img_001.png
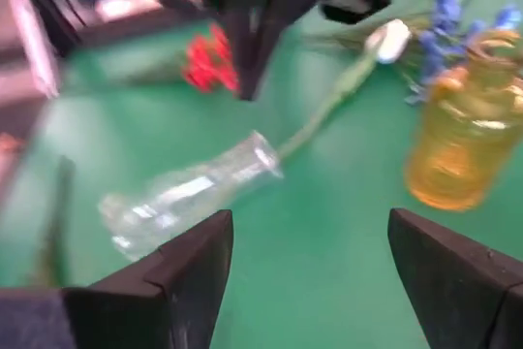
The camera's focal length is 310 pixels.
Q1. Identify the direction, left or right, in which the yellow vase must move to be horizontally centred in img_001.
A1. Left

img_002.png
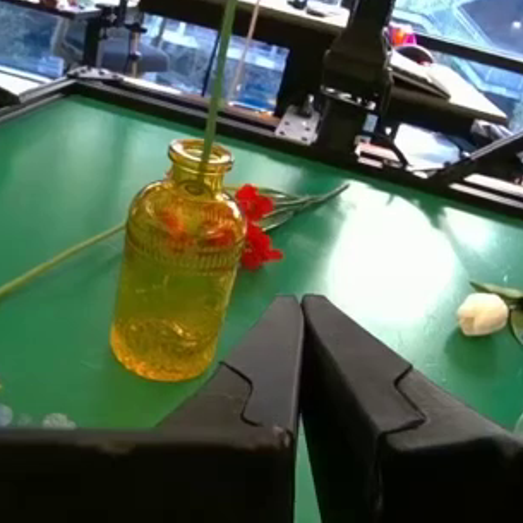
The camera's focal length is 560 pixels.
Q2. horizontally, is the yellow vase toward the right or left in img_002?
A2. Left

